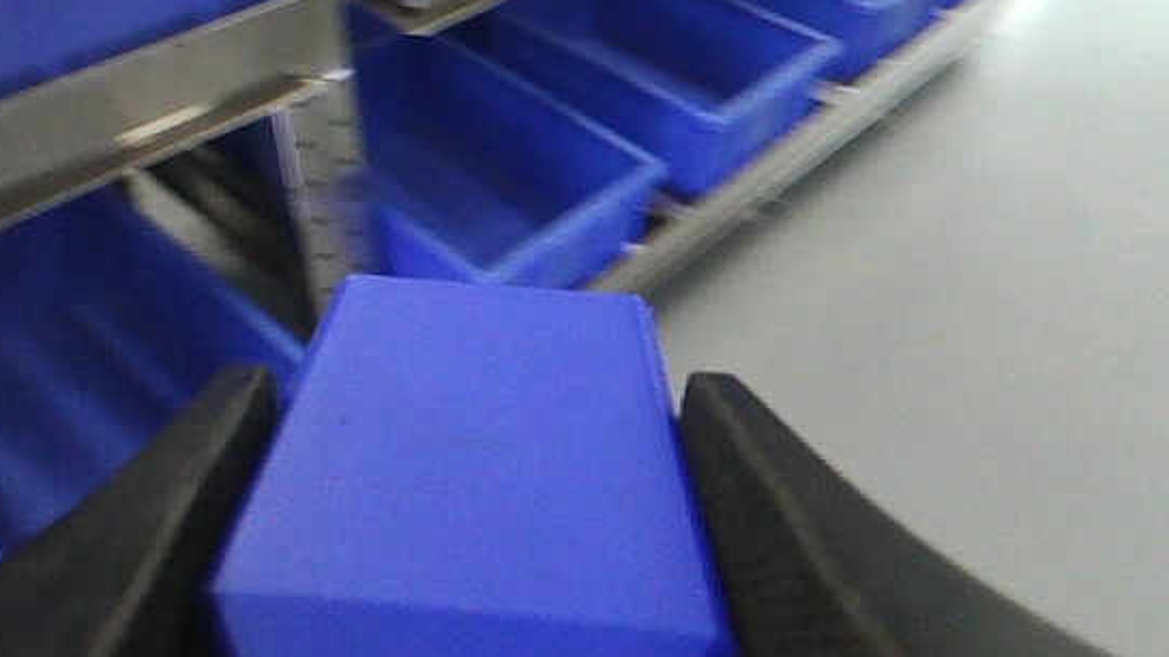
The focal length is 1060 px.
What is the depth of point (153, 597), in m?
0.08
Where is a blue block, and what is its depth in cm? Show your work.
Position in the image: (466, 550)
Edge pixels: (247, 505), (691, 505)
Span in the image = 691 - 247 = 444 px
True span ≈ 4.1 cm
Depth = focal length × true span / span in the image = 1060 × 4.1 / 444 = 9.8 cm
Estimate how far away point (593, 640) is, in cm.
8.4
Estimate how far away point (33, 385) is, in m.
1.29
